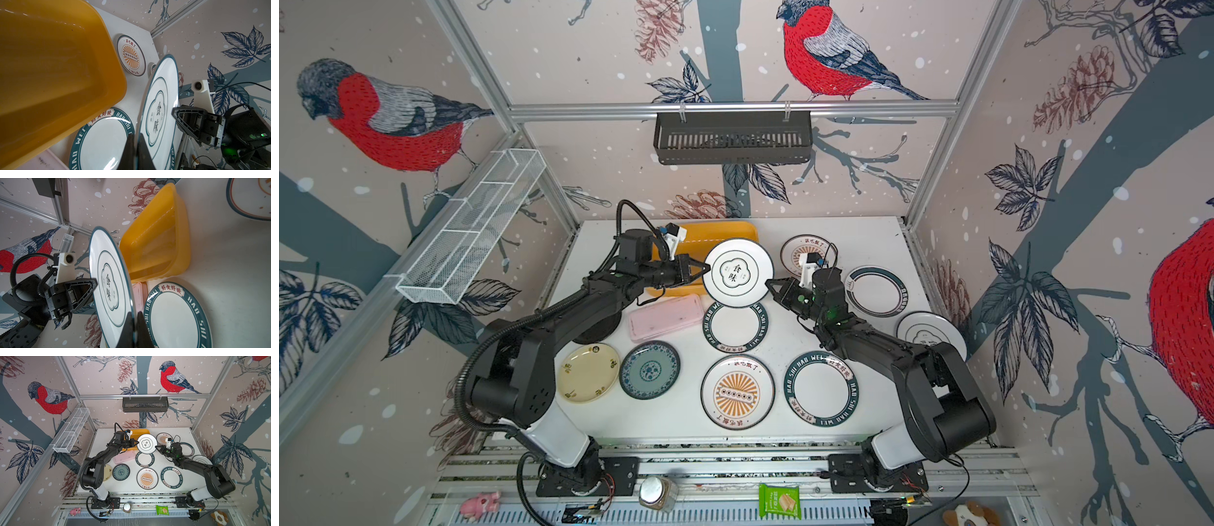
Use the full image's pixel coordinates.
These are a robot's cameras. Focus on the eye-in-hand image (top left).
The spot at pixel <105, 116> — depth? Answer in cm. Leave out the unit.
25.7
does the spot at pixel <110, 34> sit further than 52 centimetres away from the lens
no
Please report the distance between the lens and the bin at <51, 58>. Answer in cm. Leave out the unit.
20.3
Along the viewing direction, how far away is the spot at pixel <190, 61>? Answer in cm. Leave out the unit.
63.1
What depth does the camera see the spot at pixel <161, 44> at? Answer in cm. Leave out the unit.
73.4
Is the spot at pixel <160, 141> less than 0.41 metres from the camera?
yes
